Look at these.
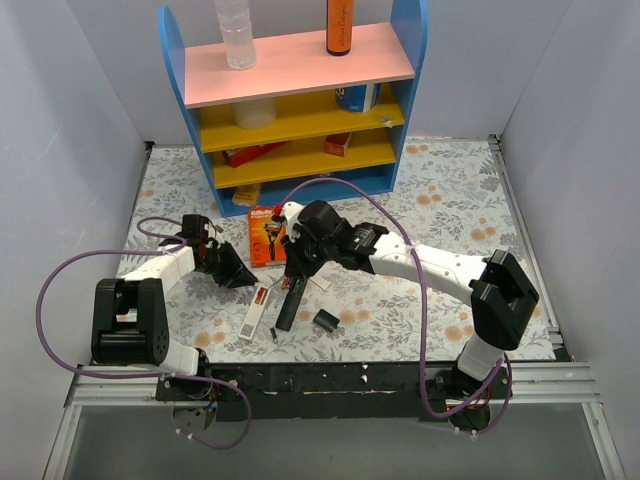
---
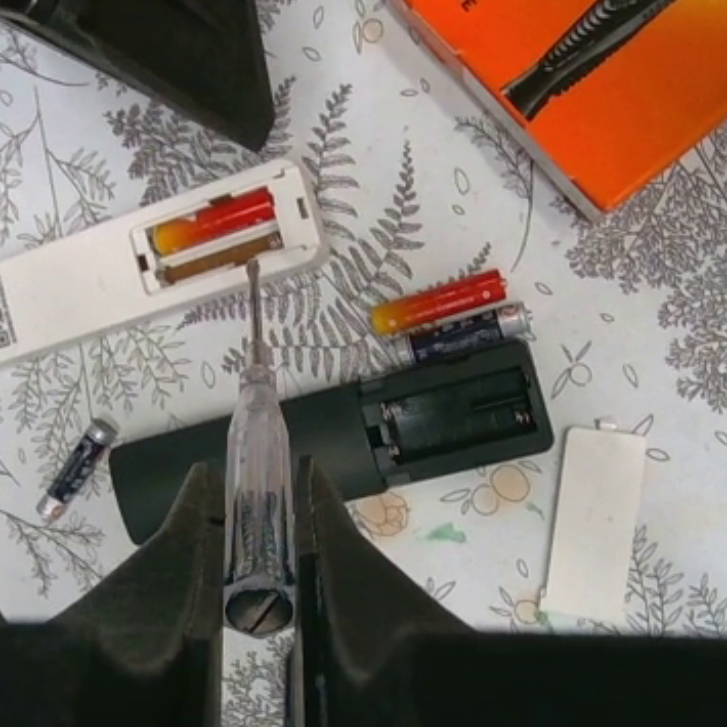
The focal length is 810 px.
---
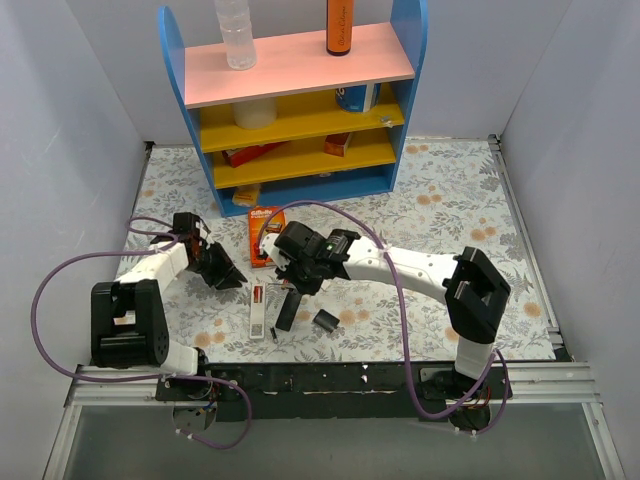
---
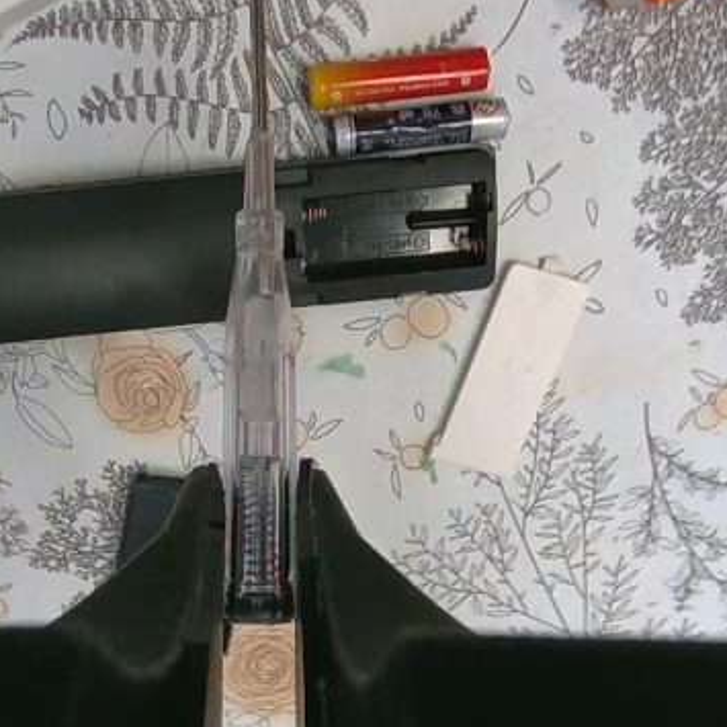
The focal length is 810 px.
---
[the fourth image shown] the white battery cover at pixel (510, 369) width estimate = 1.0 inches
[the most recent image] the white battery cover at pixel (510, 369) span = 2.4 inches
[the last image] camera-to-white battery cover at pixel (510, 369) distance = 8.8 inches
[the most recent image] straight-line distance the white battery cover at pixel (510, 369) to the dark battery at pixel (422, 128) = 2.8 inches
